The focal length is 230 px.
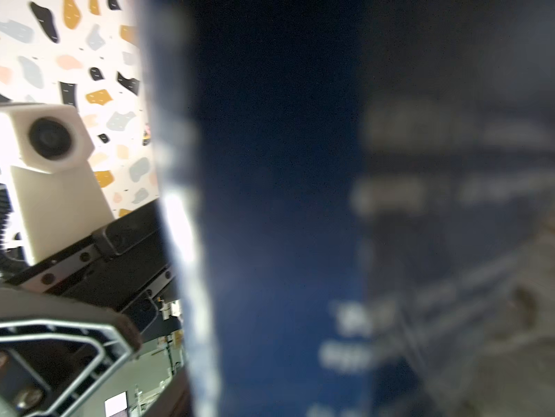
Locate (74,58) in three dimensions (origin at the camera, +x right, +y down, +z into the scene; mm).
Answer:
(-363, -252, 438)

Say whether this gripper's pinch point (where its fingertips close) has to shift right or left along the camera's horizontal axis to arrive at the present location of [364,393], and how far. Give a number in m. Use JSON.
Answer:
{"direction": "right", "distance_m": 0.018}

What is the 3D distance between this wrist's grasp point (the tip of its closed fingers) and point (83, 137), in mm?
166

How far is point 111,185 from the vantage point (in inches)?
21.78

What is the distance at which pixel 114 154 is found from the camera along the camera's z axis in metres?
0.53

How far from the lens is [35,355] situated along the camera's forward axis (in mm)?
106

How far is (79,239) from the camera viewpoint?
0.509ft

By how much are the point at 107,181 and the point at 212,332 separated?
24.27 inches

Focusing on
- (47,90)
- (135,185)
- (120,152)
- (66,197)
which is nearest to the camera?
(66,197)

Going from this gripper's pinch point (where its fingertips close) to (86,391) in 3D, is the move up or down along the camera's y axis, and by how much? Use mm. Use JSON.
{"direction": "down", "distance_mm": 24}

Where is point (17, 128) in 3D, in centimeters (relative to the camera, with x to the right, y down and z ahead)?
(-13.2, -3.8, 12.6)

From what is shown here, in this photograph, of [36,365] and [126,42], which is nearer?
[36,365]

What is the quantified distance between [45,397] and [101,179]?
0.54 metres

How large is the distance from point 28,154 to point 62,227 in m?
0.04

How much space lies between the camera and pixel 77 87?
1.500ft

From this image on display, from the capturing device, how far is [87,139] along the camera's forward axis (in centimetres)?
15.5

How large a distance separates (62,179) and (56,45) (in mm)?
443

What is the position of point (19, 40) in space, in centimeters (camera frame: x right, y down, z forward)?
(-41.9, -25.6, 40.3)

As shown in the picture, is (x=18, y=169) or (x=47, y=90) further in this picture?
(x=47, y=90)

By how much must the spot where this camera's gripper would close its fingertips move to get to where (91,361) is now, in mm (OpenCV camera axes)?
(-83, 10, 7)

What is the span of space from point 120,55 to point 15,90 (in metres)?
0.17

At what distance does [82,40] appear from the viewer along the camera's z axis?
0.43 metres

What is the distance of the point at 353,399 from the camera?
0.06 meters

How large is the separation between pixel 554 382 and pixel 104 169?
0.67 m

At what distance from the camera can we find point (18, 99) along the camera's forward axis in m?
0.43

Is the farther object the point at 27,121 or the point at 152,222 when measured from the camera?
the point at 152,222

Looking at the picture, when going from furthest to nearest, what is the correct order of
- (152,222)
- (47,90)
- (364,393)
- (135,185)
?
1. (135,185)
2. (47,90)
3. (152,222)
4. (364,393)
